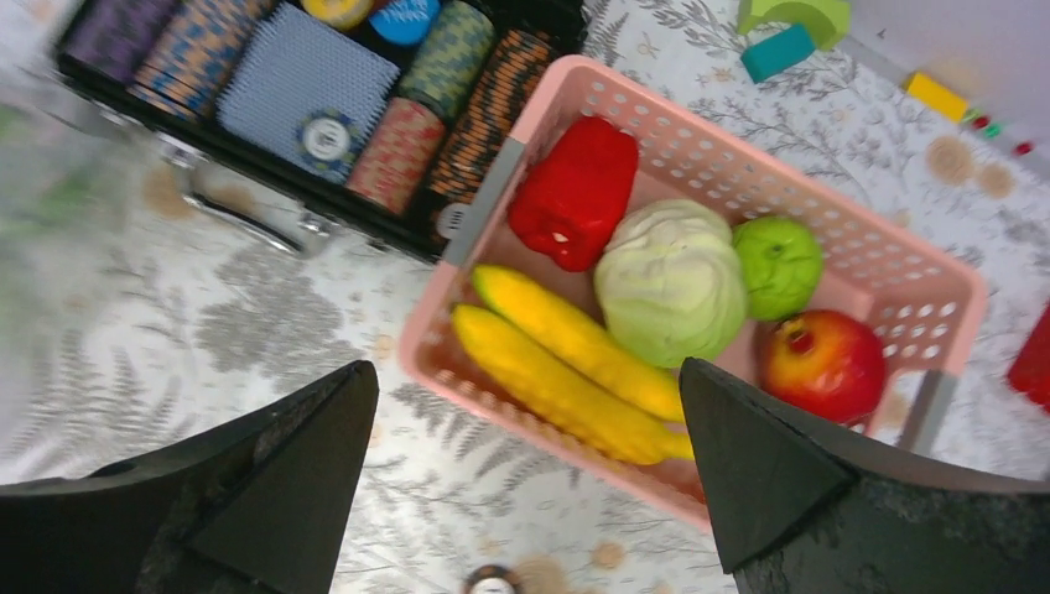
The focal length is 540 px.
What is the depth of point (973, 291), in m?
0.319
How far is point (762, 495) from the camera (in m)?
0.096
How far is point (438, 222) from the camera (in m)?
0.360
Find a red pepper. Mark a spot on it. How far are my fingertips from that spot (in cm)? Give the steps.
Where the fingertips would meet: at (527, 369), depth ≈ 14.9 cm
Red pepper: at (566, 210), depth ≈ 31.6 cm
Forward = object depth − fingertip depth = 31.6 − 14.9 = 16.7 cm
Right of the fingertips ≈ 2.2 cm
Down from the fingertips ≈ -7.3 cm
Straight-line distance = √(forward² + right² + down²) = √(16.7² + 2.2² + (-7.3)²) = 18.4 cm
